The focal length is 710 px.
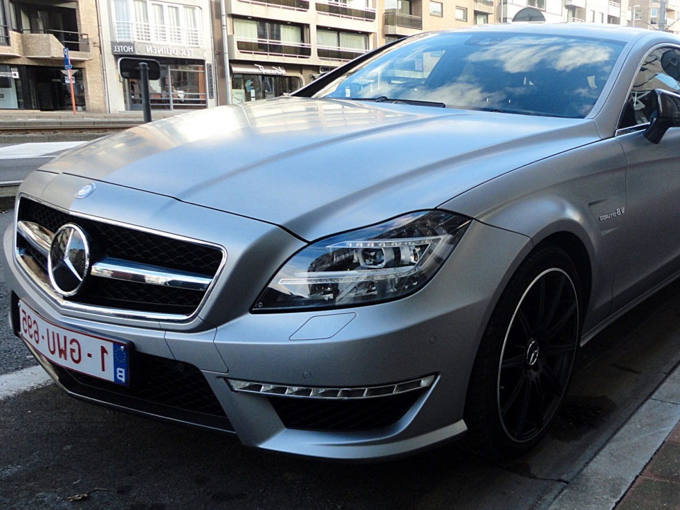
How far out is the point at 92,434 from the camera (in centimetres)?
253

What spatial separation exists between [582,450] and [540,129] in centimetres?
116

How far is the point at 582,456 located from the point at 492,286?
86cm

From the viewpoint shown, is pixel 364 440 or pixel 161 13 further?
pixel 161 13

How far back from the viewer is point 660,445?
7.73ft

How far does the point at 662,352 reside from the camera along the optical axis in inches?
135

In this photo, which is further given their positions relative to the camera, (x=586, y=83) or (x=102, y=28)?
(x=102, y=28)

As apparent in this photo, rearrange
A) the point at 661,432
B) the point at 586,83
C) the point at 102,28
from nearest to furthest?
1. the point at 661,432
2. the point at 586,83
3. the point at 102,28

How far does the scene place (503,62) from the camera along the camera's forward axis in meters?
3.26

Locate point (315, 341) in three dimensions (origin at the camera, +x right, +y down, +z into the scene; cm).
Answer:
(-6, 21, 177)

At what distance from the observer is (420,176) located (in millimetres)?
2063

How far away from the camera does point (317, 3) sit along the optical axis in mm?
45283

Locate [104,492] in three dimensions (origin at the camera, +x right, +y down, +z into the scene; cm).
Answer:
(-71, 71, 217)

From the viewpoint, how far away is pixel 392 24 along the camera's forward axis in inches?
1964

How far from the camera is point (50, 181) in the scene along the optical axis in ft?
7.91

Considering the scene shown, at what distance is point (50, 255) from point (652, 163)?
2.36 meters

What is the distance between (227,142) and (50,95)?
37.3m

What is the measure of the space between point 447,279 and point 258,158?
0.75m

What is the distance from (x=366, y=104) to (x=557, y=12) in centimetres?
6607

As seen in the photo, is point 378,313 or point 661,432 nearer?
point 378,313

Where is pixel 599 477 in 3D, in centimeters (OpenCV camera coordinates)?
(81, 70, 219)

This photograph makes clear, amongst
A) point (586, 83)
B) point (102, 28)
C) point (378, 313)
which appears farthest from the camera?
point (102, 28)

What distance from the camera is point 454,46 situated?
139 inches
